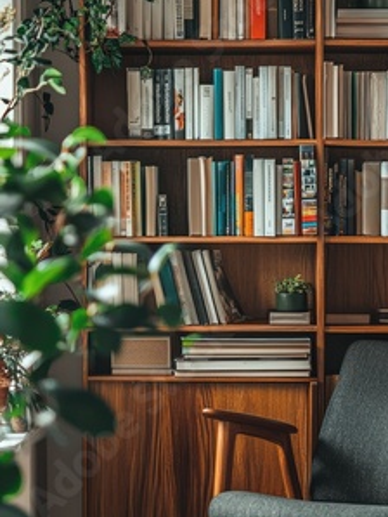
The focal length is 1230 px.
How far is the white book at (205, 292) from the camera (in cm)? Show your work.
Opposite edges: (195, 250), (215, 324)
Real size: about 22.9 cm
Size in pixels = sqrt((215 - 195)^2 + (324 - 250)^2) = 77 px
Depth = focal length * real size / size in pixels = 1230 * 22.9 / 77 = 365.8 cm
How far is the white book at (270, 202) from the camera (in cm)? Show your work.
Opposite edges: (270, 159), (270, 237)
Real size: about 23.3 cm
Size in pixels = 237 - 159 = 78 px
Depth = focal length * real size / size in pixels = 1230 * 23.3 / 78 = 367.4 cm
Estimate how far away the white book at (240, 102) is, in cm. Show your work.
Opposite edges: (240, 65), (240, 139)
Real size: about 22.1 cm
Size in pixels = 139 - 65 = 74 px
Depth = focal length * real size / size in pixels = 1230 * 22.1 / 74 = 367.3 cm
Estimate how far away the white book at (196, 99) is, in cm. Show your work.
Opposite edges: (196, 67), (196, 139)
Real size: about 21.6 cm
Size in pixels = 139 - 67 = 72 px
Depth = focal length * real size / size in pixels = 1230 * 21.6 / 72 = 369.0 cm
